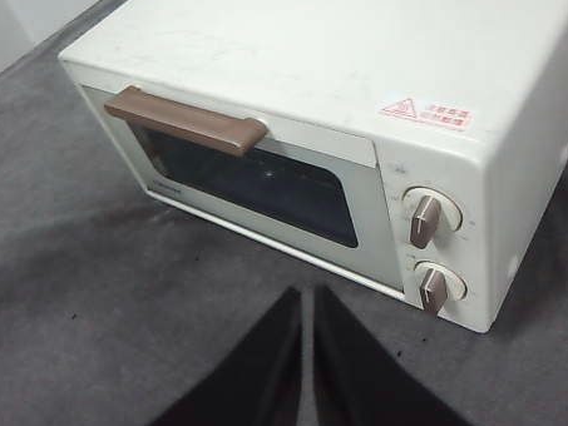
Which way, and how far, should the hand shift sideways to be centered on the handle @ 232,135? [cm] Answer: 4.6 left
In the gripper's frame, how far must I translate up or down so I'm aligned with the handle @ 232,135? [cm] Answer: 3.8 down
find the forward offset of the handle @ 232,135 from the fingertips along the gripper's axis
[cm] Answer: 23.9
